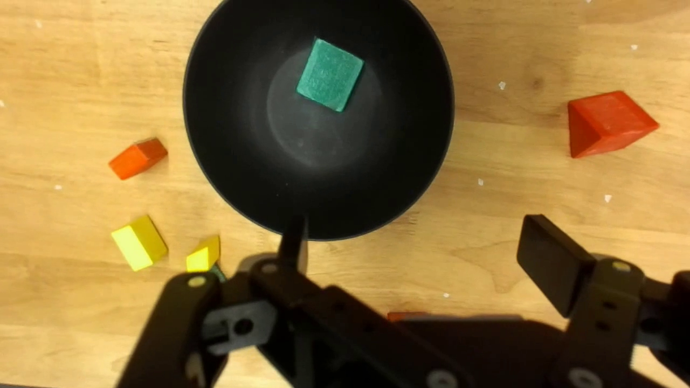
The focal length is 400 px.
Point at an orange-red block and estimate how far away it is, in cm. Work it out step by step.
Location: (138, 158)
Edge pixels: (115, 173), (160, 143)
Size in the image = √((160 − 115)² + (173 − 143)²) = 54 px
Actual size ≈ 4.1 cm
Distance from the camera = focal length × actual size / size in the image = 400 × 4.1 / 54 = 30.4 cm
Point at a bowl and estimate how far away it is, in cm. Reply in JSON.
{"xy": [318, 145], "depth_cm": 31.5}
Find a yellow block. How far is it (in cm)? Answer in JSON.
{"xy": [140, 242], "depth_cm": 31.9}
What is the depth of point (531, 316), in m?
0.359
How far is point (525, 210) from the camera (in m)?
0.331
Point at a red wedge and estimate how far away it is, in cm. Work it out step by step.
Location: (608, 121)
Edge pixels: (605, 93), (617, 150)
Size in the image = √((617 − 605)² + (150 − 93)²) = 58 px
Actual size ≈ 4.4 cm
Distance from the camera = focal length × actual size / size in the image = 400 × 4.4 / 58 = 30.3 cm
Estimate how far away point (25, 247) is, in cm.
35.4
